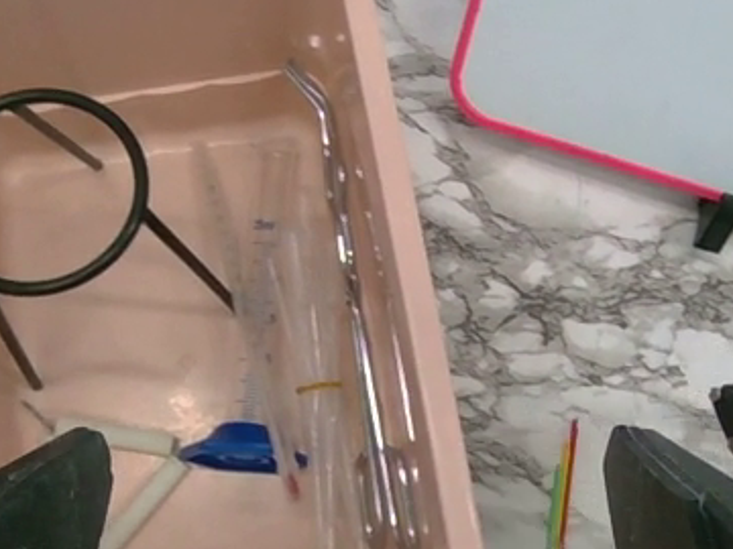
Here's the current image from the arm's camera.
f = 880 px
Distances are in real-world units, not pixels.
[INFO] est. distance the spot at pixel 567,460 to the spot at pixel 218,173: 23.1 centimeters
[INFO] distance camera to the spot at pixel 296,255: 42.1 centimeters
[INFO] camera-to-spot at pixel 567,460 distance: 43.1 centimeters
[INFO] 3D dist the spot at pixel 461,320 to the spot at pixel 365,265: 6.8 centimeters
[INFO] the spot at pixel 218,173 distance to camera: 46.8 centimeters
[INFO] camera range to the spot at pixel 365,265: 41.4 centimeters
